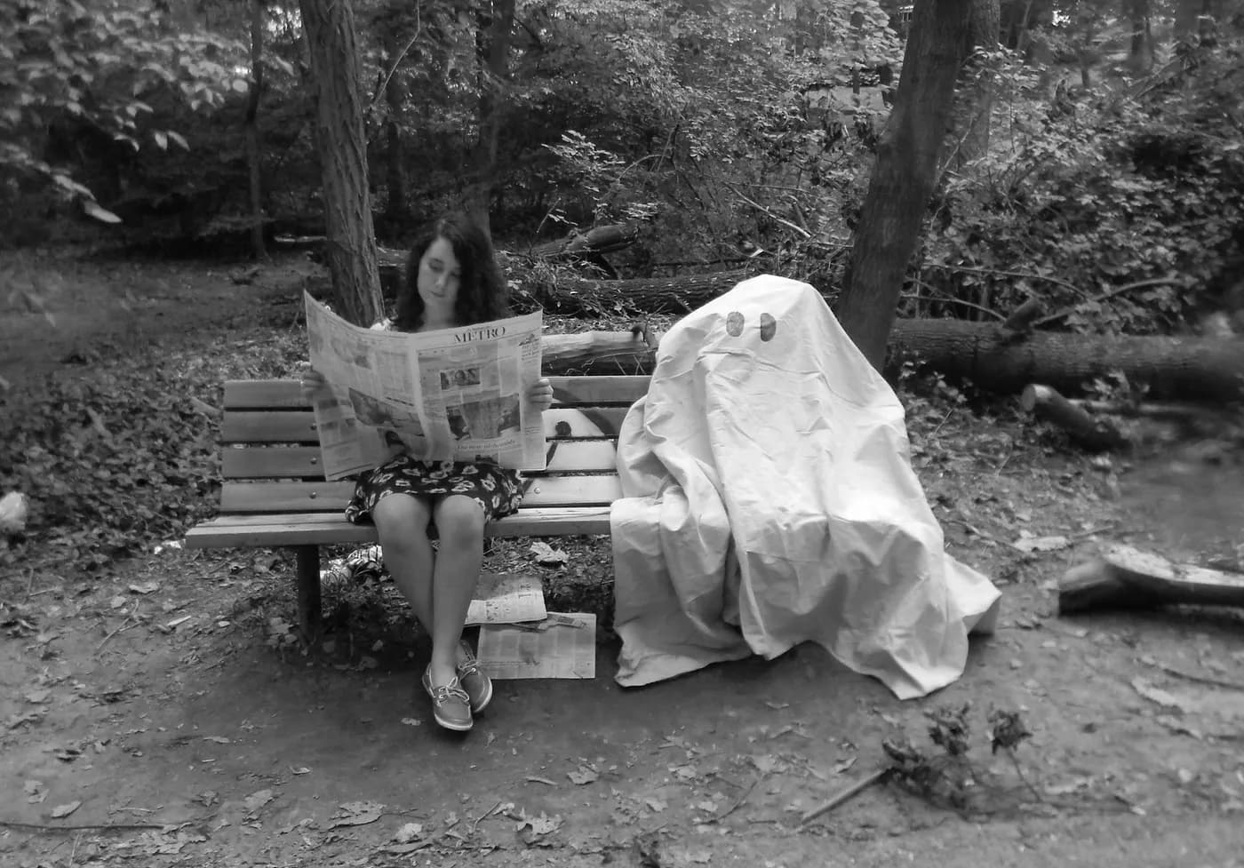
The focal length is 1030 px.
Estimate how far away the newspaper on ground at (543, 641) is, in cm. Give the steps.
Edge pixels: (477, 647), (596, 645)
Real span ≈ 39.9 cm
Span in pixels = √((596 − 477)² + (647 − 645)²) = 119 px
Distance from the camera = focal length × real span / span in pixels = 1030 × 39.9 / 119 = 345.4 cm
